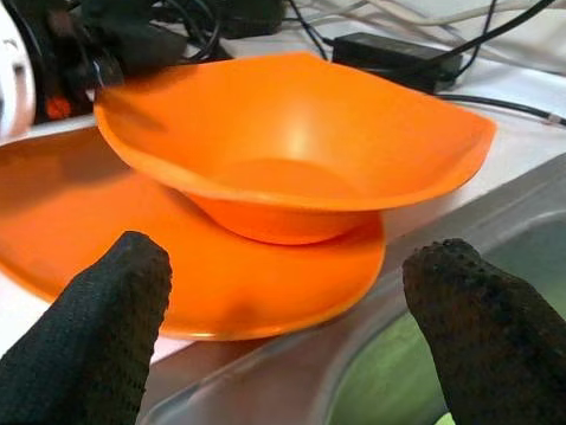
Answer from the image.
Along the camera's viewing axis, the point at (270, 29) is 641 millimeters out.
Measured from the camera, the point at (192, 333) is 177 millimeters away.
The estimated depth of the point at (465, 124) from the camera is 258 millimeters.
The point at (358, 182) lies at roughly 292 millimeters from the camera.
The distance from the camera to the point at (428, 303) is 96 millimeters.
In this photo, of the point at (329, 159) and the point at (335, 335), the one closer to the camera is the point at (335, 335).
